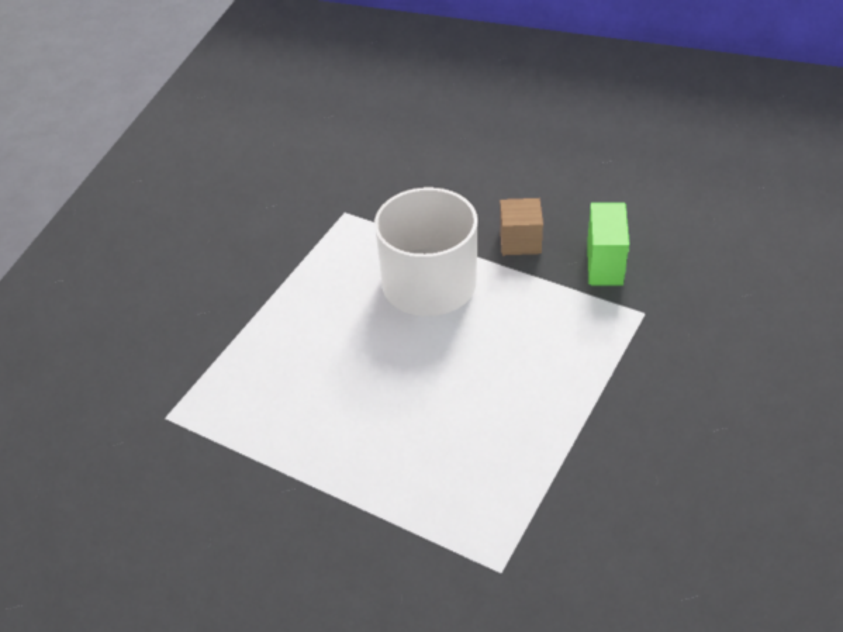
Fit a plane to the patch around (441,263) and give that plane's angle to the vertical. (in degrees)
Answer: 1 deg
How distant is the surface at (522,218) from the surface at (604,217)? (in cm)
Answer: 8.1 centimeters
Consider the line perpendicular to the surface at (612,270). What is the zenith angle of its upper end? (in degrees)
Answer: 90 deg
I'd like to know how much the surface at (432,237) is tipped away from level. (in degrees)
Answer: 89 deg
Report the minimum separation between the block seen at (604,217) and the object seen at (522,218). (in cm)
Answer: 4.7 centimeters
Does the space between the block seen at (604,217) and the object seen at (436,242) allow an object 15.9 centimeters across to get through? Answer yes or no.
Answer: no
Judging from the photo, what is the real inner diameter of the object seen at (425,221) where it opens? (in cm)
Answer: 9.2 centimeters
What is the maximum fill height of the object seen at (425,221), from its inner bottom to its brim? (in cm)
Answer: 7.8 centimeters
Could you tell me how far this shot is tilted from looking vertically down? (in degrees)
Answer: 43 deg
